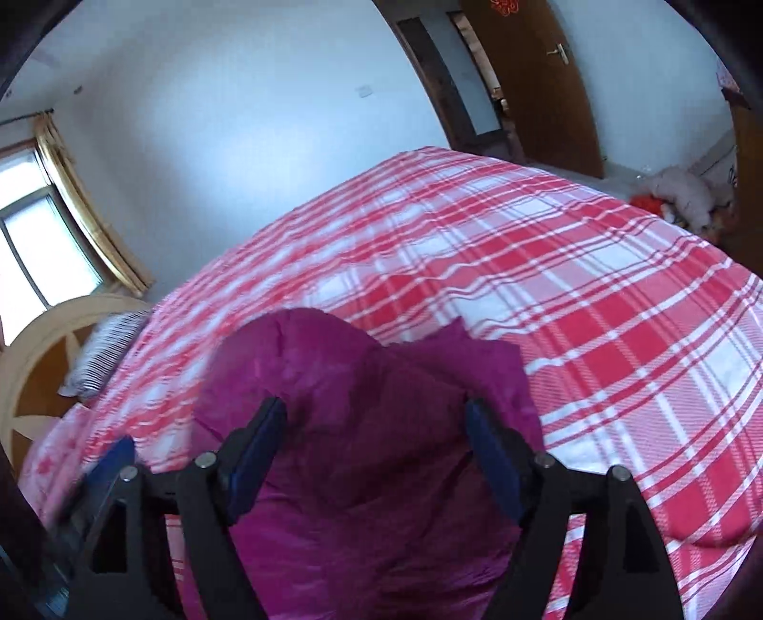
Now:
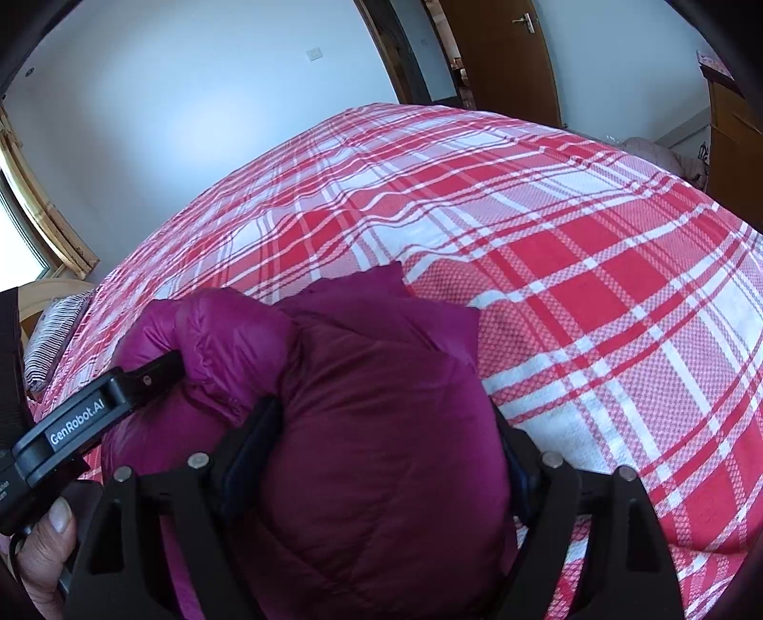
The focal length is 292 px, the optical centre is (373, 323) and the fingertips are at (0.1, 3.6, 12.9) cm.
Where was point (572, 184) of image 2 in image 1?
[607, 260]
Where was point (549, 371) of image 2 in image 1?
[575, 414]
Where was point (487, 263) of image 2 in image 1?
[538, 335]
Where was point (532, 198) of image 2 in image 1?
[574, 276]
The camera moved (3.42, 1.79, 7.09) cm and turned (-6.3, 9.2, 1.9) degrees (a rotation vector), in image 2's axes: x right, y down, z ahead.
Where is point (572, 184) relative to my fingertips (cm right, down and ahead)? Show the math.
In image 1: (607, 260)
Lens distortion: too large to triangulate
Depth ≈ 18.8 cm
Right of the camera ≈ 17.4 cm
Down from the camera ≈ -12.1 cm
From the fingertips = (right, down, depth) - fingertips = (17.4, -12.1, 18.8) - (0.1, 3.6, 12.9) = (17.3, -15.7, 5.9) cm
Between the fingers? no
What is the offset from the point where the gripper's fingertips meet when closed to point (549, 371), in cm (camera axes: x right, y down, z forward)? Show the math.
In image 1: (575, 414)
Lens distortion: too large to triangulate
Depth ≈ 11.1 cm
Right of the camera ≈ 7.8 cm
Down from the camera ≈ 2.1 cm
From the fingertips = (right, down, depth) - fingertips = (7.8, 2.1, 11.1) - (0.1, 3.6, 12.9) = (7.7, -1.5, -1.8) cm
Between the fingers? no
